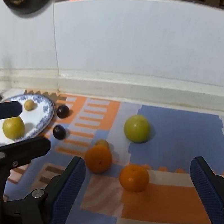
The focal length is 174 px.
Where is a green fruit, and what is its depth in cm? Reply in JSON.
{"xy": [137, 128], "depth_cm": 29.0}
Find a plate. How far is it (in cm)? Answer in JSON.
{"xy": [47, 114], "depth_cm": 34.0}
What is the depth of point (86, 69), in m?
0.423
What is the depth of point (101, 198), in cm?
21.0
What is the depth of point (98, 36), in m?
0.372
